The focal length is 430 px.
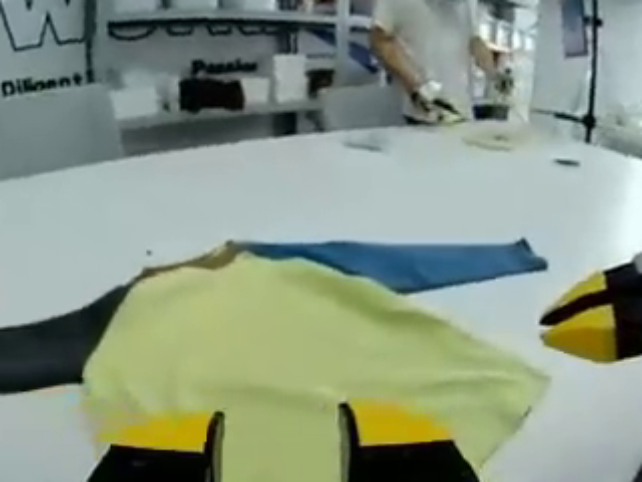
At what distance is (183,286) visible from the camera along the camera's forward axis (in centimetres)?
46.5

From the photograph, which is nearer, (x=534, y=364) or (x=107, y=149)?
(x=534, y=364)

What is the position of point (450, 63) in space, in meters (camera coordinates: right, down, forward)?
(0.548, -0.720, 1.598)

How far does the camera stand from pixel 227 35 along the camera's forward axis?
2.653 metres

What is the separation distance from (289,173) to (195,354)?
0.619m

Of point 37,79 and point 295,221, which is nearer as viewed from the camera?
point 295,221

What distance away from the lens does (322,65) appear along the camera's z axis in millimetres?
2712

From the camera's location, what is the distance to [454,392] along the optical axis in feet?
1.118

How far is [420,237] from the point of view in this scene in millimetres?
642

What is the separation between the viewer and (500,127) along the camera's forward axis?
1.692 meters

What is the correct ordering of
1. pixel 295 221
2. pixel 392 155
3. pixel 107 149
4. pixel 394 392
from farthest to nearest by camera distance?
pixel 107 149 > pixel 392 155 > pixel 295 221 > pixel 394 392

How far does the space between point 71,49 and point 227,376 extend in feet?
8.342

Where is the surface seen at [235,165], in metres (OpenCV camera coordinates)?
(-0.201, -0.178, 0.987)

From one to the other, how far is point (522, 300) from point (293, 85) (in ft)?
7.593

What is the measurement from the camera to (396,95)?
5.423 ft

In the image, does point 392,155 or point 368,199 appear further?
point 392,155

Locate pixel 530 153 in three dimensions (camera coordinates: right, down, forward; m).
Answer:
(0.714, -0.282, 1.298)

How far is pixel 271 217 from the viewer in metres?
0.694

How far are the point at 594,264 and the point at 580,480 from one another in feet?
1.408

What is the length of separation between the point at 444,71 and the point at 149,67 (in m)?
1.838

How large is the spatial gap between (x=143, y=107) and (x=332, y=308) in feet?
6.270

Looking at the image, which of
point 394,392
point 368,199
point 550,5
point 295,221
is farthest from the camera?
point 550,5

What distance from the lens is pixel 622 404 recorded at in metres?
0.308
